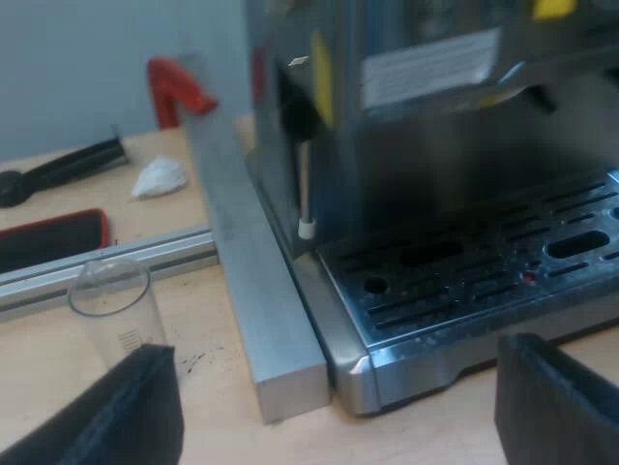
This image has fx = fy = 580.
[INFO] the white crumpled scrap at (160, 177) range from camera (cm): 64.3
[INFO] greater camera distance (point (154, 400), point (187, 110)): point (187, 110)
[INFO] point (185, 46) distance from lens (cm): 83.4
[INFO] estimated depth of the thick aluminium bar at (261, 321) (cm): 43.6
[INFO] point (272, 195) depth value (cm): 52.9
